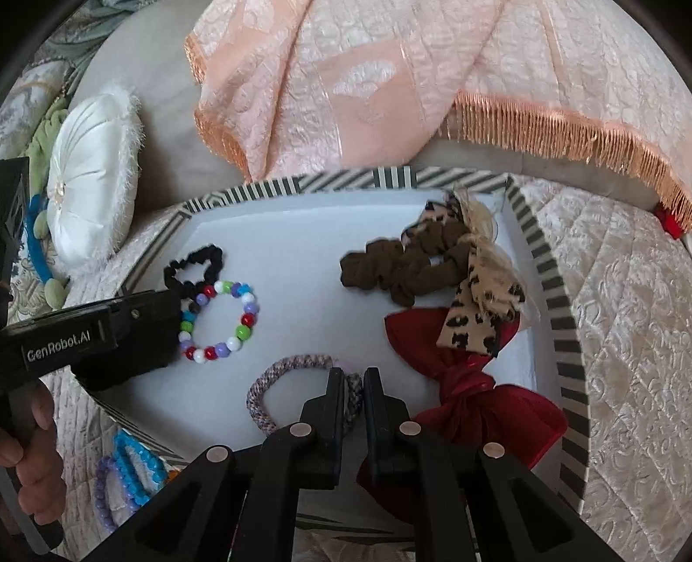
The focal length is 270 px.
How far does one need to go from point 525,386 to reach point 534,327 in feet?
0.110

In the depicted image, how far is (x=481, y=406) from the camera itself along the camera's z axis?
0.281 ft

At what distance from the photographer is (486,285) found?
0.329 feet

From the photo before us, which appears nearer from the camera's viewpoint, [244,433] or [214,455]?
[214,455]

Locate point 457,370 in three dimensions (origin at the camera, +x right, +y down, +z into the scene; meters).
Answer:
(0.048, 0.037, 0.103)

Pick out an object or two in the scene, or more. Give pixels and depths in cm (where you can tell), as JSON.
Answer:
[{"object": "multicolour bead bracelet", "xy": [224, 321]}, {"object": "black scrunchie", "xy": [195, 264], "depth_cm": 23.2}, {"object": "leopard bow", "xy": [477, 313], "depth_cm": 10.7}, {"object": "white round cushion", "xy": [92, 182]}, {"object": "pink-grey woven hair tie", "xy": [267, 391]}, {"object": "red bow", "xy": [469, 383], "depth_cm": 9.7}]

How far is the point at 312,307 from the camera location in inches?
6.60

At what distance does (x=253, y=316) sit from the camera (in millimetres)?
166

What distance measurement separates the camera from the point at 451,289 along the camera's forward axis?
0.471ft

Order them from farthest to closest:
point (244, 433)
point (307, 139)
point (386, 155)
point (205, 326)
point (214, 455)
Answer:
1. point (307, 139)
2. point (386, 155)
3. point (205, 326)
4. point (244, 433)
5. point (214, 455)

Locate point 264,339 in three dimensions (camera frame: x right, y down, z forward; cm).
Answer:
(-5.0, 3.6, 15.8)

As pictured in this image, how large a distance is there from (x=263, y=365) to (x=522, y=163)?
0.313m

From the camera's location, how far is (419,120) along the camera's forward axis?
0.727 ft

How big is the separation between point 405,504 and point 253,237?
0.230 metres

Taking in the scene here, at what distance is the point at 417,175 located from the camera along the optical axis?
0.198 meters

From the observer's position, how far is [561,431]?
0.055 metres

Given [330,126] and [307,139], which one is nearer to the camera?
[330,126]

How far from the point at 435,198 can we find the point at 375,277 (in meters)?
0.102
